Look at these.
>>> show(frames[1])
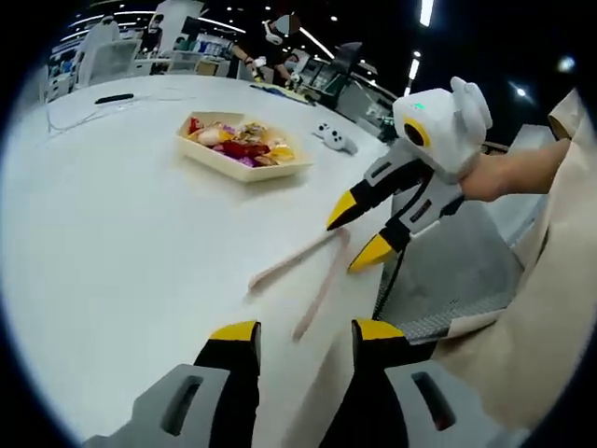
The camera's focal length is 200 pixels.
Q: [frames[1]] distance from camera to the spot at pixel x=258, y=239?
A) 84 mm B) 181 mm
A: B
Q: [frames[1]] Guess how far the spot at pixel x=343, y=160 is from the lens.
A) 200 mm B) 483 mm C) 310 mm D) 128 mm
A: B
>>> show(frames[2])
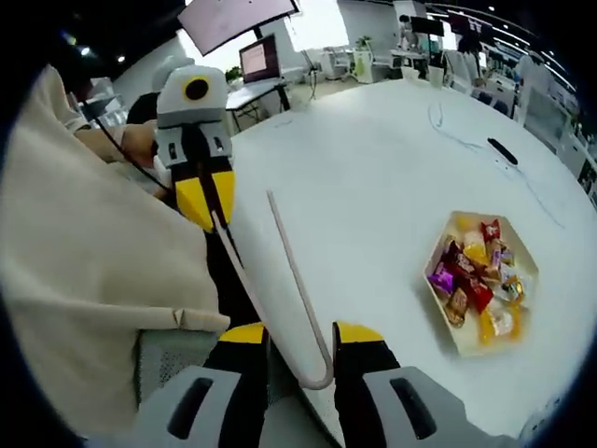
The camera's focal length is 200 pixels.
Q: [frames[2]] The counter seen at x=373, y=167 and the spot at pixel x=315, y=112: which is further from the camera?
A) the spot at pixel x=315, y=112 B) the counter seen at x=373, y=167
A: A
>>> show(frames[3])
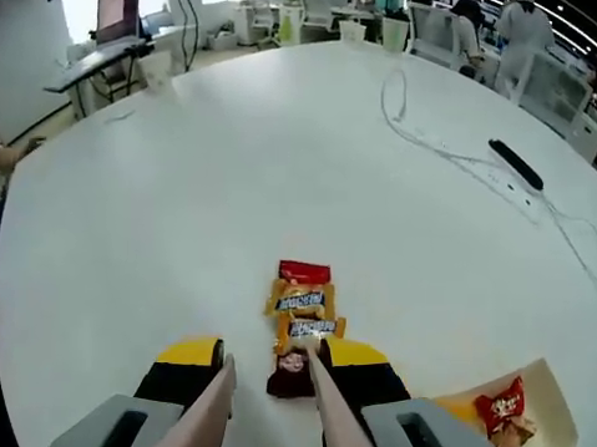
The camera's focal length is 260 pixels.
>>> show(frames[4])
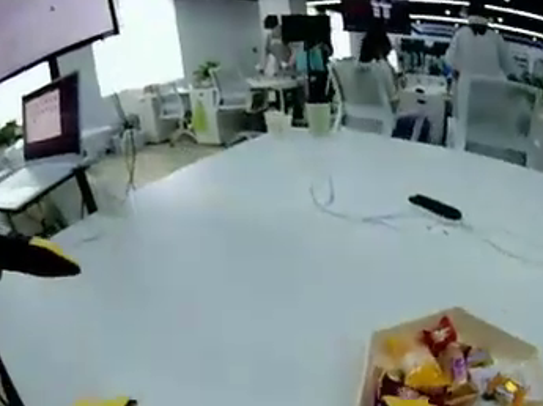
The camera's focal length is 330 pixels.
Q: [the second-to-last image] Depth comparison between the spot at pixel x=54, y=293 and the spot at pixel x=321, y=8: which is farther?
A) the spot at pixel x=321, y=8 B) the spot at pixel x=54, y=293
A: A
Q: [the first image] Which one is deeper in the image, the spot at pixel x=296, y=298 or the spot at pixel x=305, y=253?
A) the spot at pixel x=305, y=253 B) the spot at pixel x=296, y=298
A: A
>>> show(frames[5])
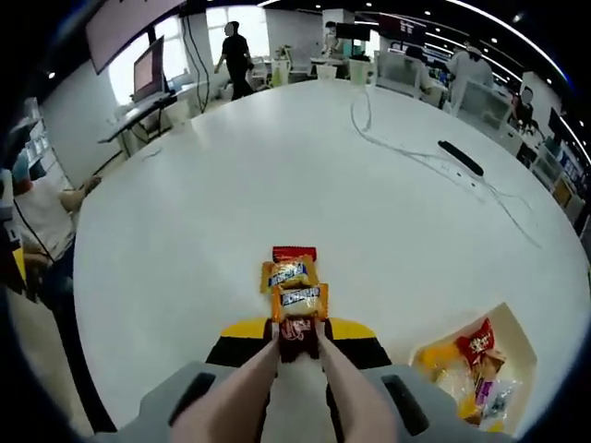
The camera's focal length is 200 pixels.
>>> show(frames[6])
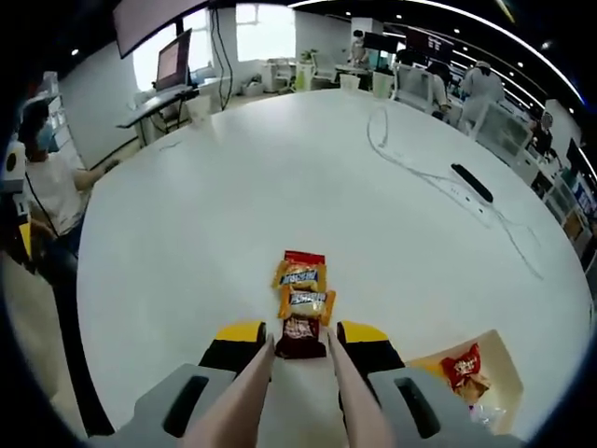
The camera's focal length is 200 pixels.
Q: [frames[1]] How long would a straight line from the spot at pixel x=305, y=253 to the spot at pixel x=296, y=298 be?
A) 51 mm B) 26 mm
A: A
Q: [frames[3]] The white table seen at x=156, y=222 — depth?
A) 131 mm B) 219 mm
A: B
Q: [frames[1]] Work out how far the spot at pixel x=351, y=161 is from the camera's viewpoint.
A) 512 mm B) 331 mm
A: A
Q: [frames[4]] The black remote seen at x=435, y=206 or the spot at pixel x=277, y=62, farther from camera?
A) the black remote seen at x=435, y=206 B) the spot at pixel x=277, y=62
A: B
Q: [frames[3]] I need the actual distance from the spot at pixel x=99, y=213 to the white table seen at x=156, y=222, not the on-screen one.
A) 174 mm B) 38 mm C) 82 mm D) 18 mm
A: C
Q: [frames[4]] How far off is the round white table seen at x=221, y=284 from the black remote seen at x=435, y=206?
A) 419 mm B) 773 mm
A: A
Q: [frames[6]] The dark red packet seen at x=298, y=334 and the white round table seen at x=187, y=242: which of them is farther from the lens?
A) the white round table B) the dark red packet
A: A
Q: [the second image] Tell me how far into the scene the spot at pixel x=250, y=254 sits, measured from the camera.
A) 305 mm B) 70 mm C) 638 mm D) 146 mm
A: A
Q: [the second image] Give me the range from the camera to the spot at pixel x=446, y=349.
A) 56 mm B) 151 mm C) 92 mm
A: B
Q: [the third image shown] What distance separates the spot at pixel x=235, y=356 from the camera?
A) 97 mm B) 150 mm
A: B
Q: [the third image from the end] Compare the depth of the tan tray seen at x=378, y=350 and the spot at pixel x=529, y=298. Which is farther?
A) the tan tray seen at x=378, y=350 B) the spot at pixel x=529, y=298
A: B
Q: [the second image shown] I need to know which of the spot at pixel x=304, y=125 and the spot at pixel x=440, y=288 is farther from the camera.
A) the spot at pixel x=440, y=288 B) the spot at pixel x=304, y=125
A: B
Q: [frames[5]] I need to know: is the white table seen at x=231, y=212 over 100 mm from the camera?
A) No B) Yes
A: B
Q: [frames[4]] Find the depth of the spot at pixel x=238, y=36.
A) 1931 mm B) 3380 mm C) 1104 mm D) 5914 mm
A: D
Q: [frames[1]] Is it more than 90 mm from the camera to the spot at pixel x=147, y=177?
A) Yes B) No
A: A
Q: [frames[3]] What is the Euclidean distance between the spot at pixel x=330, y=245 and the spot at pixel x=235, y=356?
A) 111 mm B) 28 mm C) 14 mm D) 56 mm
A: A
